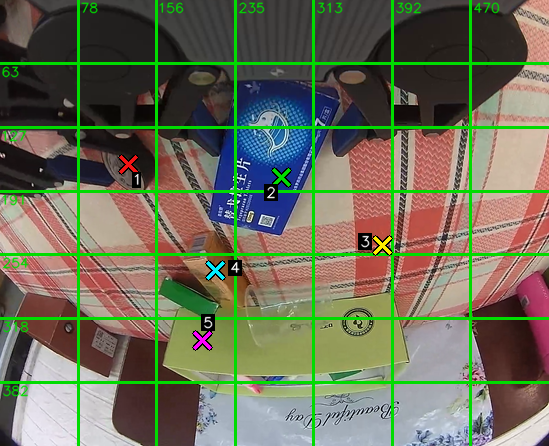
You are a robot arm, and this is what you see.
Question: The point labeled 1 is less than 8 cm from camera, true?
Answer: No

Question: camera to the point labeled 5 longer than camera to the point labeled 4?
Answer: Yes

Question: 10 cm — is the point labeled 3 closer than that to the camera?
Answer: No

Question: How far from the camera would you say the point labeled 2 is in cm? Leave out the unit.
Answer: 15.0

